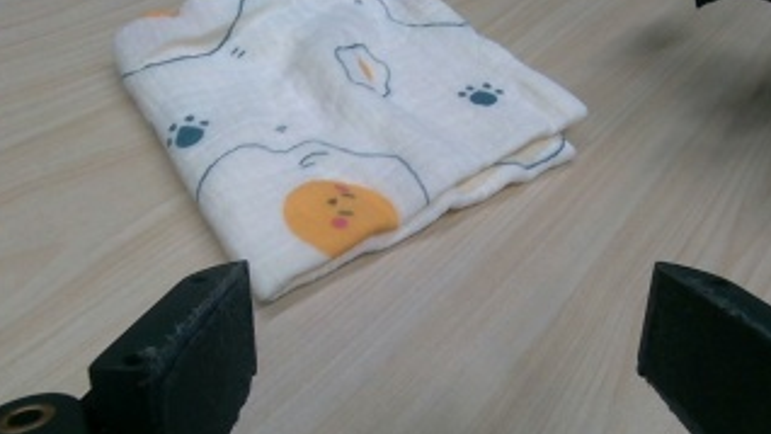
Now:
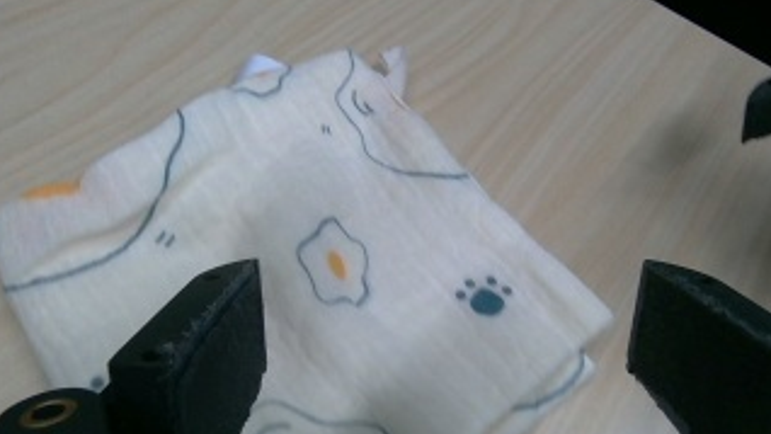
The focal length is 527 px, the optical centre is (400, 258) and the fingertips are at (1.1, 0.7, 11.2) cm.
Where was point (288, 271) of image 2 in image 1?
[328, 63]
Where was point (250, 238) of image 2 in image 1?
[301, 51]
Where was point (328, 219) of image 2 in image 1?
[359, 44]
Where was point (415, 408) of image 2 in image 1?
[426, 150]
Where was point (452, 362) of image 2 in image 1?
[455, 131]
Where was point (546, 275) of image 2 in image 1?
[531, 81]
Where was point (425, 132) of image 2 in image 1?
out of view
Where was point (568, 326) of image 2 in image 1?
[549, 112]
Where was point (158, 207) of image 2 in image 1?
[234, 29]
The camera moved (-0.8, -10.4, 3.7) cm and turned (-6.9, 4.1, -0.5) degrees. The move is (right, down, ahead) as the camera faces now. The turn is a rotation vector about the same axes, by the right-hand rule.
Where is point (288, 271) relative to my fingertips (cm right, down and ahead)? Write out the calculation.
In image 1: (328, 63)
Lens distortion: small
Without the rotation = (328, 63) rotated by (6.9, -4.1, 0.5) degrees = (286, -17)
Parallax in y = -17 - 271 = -288 px
Pixels from centre = -17 - 258 = -275 px
Depth = (focal length * move down - pixels from centre * move ahead) / parallax = (527 * (-10.4) - (-275) * 3.7) / (-288) = (-5480.8 - (-1017.5)) / (-288) = -4463.3 / (-288) = 15.5 cm
Right of the camera = (x - centre x) * depth / focal length = (288 - 400) * 15.5 / 527 = -3.3 cm
Down from the camera = (y - centre y) * depth / focal length = (271 - 258) * 15.5 / 527 = 0.4 cm
From the fingertips = (right, down, depth) - fingertips = (-3.3, 0.4, 15.5) - (1.1, 0.7, 11.2) = (-4.4, -0.3, 4.3) cm
Between the fingers? no
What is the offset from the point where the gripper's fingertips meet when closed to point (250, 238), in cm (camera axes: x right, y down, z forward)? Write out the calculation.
In image 1: (301, 51)
Lens distortion: small
Without the rotation = (301, 51) rotated by (6.9, -4.1, 0.5) degrees = (257, -32)
Parallax in y = -32 - 238 = -270 px
Pixels from centre = -32 - 258 = -290 px
Depth = (focal length * move down - pixels from centre * move ahead) / parallax = (527 * (-10.4) - (-290) * 3.7) / (-270) = (-5480.8 - (-1073)) / (-270) = -4407.8 / (-270) = 16.3 cm
Right of the camera = (x - centre x) * depth / focal length = (250 - 400) * 16.3 / 527 = -4.6 cm
Down from the camera = (y - centre y) * depth / focal length = (238 - 258) * 16.3 / 527 = -0.6 cm
From the fingertips = (right, down, depth) - fingertips = (-4.6, -0.6, 16.3) - (1.1, 0.7, 11.2) = (-5.7, -1.3, 5.1) cm
Between the fingers? no
